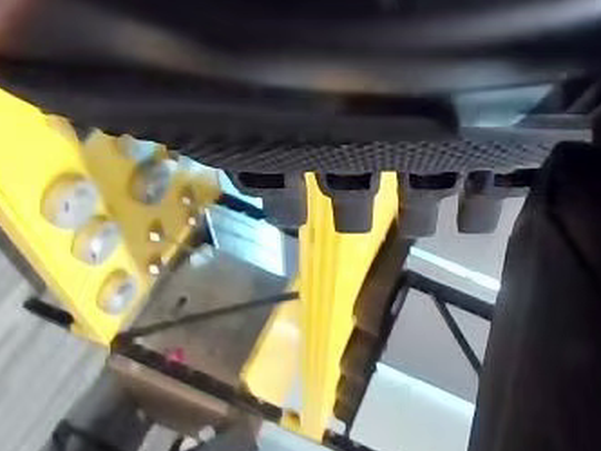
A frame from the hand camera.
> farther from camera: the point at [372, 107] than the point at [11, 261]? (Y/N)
N
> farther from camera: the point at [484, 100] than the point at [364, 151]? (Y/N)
N
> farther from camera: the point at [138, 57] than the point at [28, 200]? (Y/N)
N
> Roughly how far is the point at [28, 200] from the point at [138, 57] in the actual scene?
Around 930 mm, point to point.
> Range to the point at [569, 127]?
That's 62 mm.
